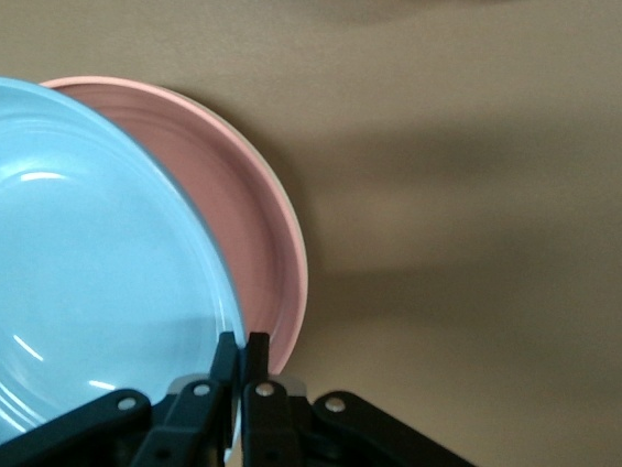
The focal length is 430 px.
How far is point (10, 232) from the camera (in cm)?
16.1
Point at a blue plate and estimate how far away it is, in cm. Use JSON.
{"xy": [75, 282], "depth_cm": 16.2}
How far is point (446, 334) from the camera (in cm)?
23.5
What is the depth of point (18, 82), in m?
0.132
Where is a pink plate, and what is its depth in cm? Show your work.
Pixel: (233, 186)
Endpoints: (118, 78), (304, 311)
Size in pixels = √((304 − 118)² + (311 − 78)²) = 298 px
Actual size ≈ 14.4 cm
Depth = focal length × actual size ÷ size in pixels = 430 × 14.4 ÷ 298 = 20.8 cm
